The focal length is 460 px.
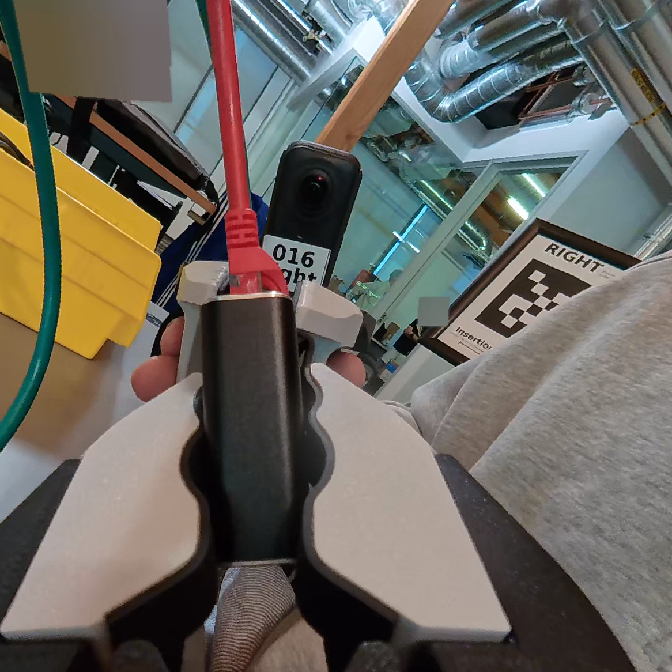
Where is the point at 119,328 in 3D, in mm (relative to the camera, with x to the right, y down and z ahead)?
(-168, -3, 338)

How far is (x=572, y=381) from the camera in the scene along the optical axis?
1.020 feet

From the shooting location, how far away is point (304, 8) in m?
4.977

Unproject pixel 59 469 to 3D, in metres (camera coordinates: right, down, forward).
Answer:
(-0.054, 0.026, 0.080)

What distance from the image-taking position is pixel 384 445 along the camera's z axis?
0.316 ft

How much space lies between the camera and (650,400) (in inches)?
10.77

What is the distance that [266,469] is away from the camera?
0.092 metres

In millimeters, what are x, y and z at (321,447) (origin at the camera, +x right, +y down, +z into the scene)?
(-4, 24, 95)

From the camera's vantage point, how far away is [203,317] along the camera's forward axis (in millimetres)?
101

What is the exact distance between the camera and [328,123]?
287.7 cm

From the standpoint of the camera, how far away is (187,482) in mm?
81

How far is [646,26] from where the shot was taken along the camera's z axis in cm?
241.7
